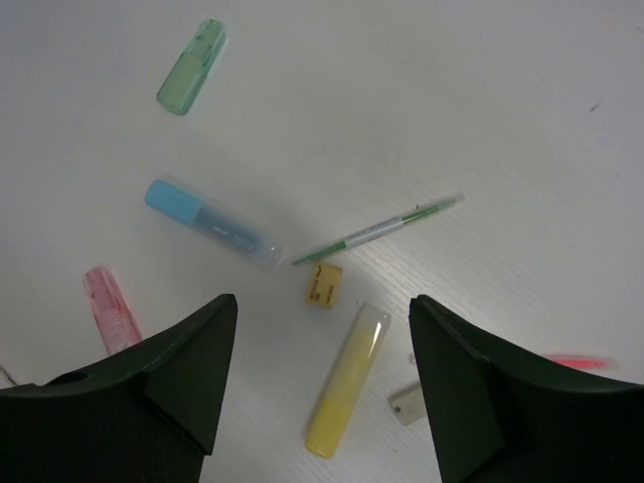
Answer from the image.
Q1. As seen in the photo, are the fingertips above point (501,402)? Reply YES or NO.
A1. YES.

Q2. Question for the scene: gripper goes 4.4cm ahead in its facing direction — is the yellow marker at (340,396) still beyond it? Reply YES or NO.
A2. NO.

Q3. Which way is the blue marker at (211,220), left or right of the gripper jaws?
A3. Left.

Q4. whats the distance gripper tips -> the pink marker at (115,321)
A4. Something like 24.1cm.

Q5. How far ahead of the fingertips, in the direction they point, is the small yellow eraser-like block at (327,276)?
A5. It's 10.1cm.

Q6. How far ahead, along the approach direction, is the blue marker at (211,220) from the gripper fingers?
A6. Approx. 14.1cm.

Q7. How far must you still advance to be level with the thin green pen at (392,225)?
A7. Looks like 13.5cm.

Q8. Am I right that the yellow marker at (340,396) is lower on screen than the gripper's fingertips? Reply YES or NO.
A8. YES.

